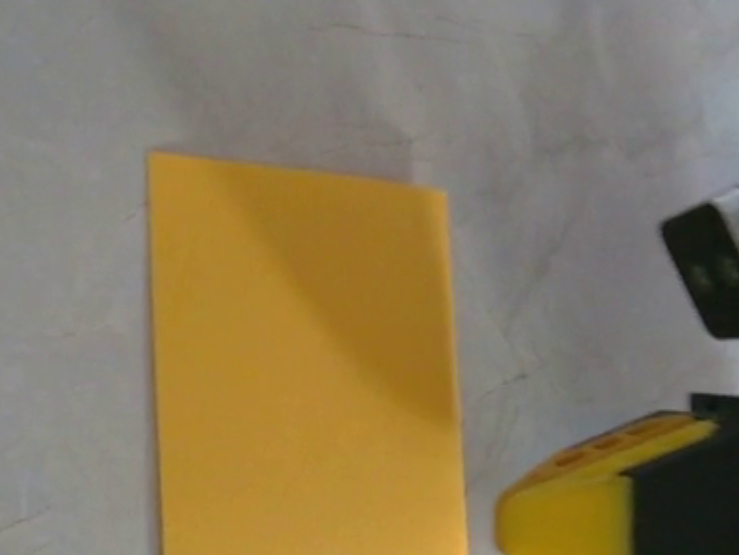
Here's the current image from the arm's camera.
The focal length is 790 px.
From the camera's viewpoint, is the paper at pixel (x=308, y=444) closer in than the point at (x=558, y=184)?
yes
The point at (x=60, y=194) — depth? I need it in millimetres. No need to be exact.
159 mm
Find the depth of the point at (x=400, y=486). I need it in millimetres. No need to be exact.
220 mm
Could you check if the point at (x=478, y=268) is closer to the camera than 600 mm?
yes
